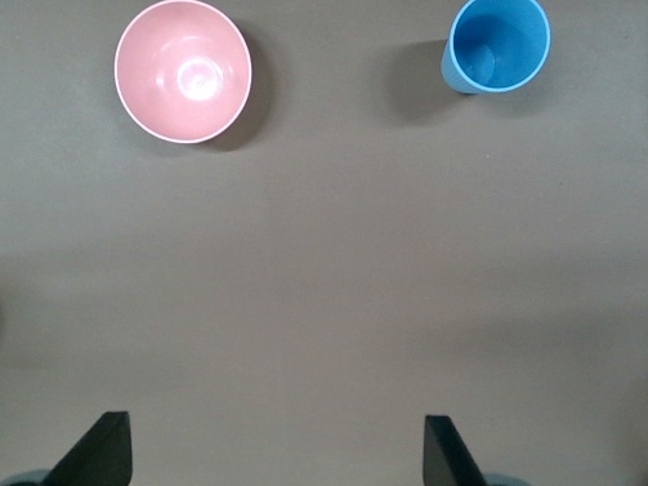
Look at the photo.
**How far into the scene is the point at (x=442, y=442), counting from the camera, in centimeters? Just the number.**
12.9

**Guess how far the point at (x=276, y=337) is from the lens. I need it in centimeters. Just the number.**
57.3

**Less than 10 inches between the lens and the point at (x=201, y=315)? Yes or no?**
no

